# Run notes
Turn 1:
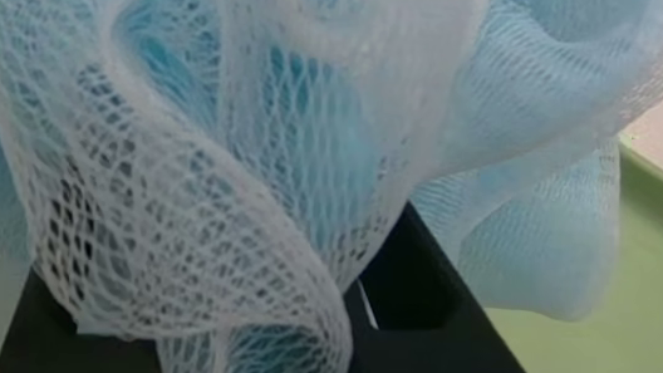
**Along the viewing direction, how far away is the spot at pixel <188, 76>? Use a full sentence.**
From where the picture was taken, the spot at pixel <188, 76> is about 80 mm away.

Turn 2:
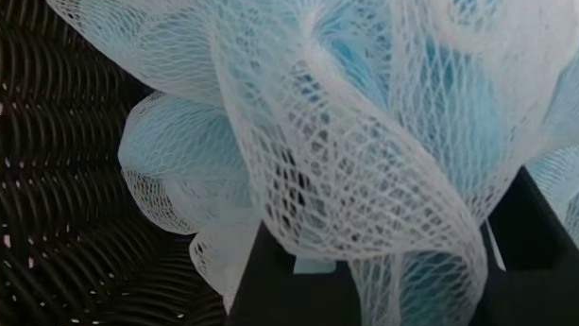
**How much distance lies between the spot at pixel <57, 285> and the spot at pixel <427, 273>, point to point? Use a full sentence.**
The segment joining the spot at pixel <57, 285> and the spot at pixel <427, 273> has a length of 122 mm.

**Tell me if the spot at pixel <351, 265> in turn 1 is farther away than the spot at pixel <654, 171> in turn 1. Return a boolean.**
False

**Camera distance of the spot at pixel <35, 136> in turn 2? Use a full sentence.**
The camera sees the spot at pixel <35, 136> in turn 2 at a depth of 204 mm.

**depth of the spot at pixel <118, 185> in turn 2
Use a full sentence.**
The spot at pixel <118, 185> in turn 2 sits 237 mm from the camera.

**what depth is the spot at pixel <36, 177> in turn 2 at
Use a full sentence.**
In camera coordinates, the spot at pixel <36, 177> in turn 2 has a depth of 199 mm.

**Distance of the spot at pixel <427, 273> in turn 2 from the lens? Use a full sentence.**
The spot at pixel <427, 273> in turn 2 is at a depth of 106 mm.

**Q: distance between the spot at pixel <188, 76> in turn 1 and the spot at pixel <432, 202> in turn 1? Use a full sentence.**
Measured point to point, the spot at pixel <188, 76> in turn 1 and the spot at pixel <432, 202> in turn 1 are 48 mm apart.

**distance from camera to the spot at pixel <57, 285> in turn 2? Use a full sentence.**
The estimated depth of the spot at pixel <57, 285> in turn 2 from the camera is 186 mm.

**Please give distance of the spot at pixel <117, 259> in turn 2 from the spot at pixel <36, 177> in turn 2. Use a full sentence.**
The spot at pixel <36, 177> in turn 2 lies at a distance from the spot at pixel <117, 259> in turn 2 of about 38 mm.

